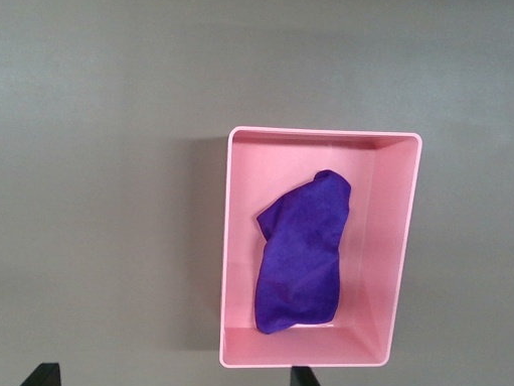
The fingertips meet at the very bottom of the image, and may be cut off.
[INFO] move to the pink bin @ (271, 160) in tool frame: 11.0 cm to the right, 11.6 cm up and 42.0 cm forward
